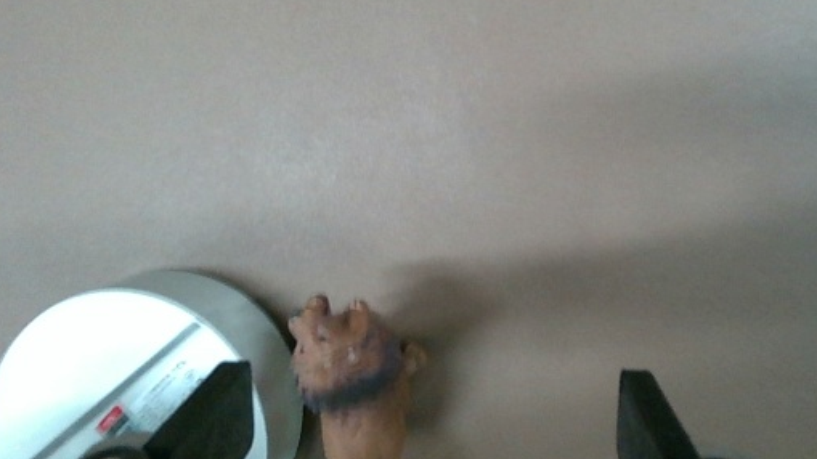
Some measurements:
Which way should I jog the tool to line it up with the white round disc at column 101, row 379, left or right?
Left.
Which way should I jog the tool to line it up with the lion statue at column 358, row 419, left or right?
Left.
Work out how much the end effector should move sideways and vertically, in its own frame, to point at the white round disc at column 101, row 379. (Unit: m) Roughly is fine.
Left 0.14 m / down 0.03 m.
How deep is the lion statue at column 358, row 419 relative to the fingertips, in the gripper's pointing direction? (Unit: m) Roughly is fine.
0.04 m.
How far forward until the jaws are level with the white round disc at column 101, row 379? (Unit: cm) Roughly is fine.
8 cm.
